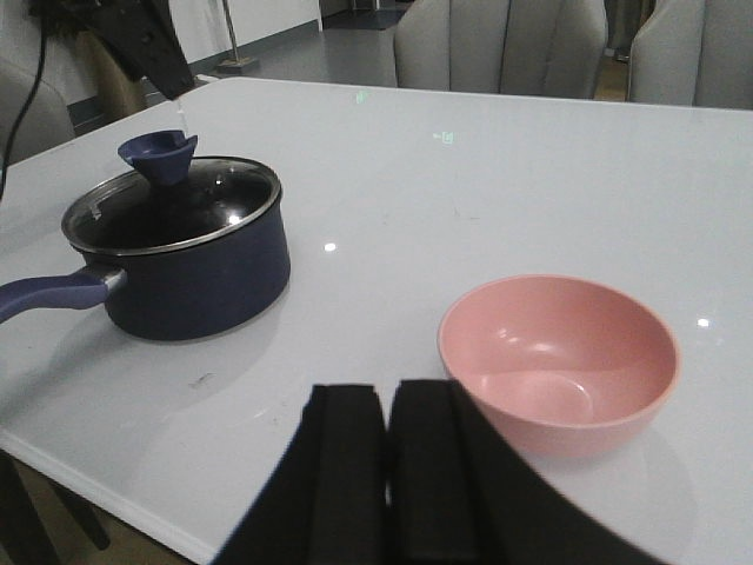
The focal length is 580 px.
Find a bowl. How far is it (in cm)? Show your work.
Location: (568, 365)
Endpoints: (496, 280), (632, 437)
Apparent size = √((632 - 496)² + (437 - 280)²) = 208 px
Physical size ≈ 13.0 cm
Depth = focal length · physical size / apparent size = 580 · 13.0 / 208 = 36.2 cm
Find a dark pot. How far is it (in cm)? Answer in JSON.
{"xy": [186, 258], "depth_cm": 41.2}
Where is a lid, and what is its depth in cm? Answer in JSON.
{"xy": [119, 224], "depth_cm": 43.3}
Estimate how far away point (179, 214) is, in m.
0.44
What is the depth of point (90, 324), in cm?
49.3
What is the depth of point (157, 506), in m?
0.34
